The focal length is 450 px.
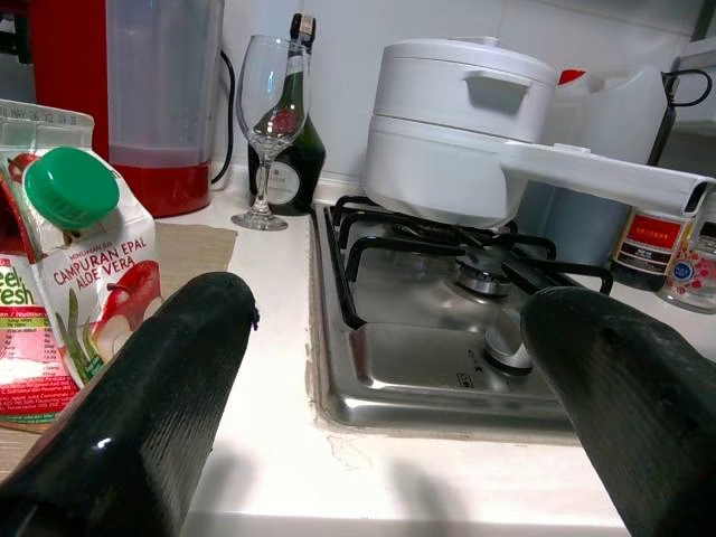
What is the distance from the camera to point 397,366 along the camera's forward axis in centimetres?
23.1

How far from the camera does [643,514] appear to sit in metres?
0.068

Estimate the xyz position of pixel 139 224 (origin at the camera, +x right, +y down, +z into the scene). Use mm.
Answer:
(-95, -17, 196)

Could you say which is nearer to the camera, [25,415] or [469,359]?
[25,415]

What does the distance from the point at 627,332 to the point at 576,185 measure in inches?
14.33

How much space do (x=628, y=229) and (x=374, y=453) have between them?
19.25 inches

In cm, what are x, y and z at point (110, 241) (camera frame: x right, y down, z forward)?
(-10.0, -0.9, 18.1)

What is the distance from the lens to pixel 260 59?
46.9cm

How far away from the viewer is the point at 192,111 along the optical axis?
47.9 cm

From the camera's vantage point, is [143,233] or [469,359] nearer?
[143,233]

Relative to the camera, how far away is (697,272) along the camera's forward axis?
49.9 cm

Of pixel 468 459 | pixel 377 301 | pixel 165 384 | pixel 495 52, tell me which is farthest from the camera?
pixel 495 52

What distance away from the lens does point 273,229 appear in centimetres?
50.5

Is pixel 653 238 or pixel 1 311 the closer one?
pixel 1 311

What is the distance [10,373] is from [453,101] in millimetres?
393

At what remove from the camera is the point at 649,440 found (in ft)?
0.213

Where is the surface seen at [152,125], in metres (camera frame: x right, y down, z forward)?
(-0.202, -0.136, 0.442)

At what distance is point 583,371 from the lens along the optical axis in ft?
0.263

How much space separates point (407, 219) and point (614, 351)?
42.2 centimetres

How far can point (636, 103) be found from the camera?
1.665 ft

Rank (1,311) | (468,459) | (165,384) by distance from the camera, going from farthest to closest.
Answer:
1. (468,459)
2. (1,311)
3. (165,384)

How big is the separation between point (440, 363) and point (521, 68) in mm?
309
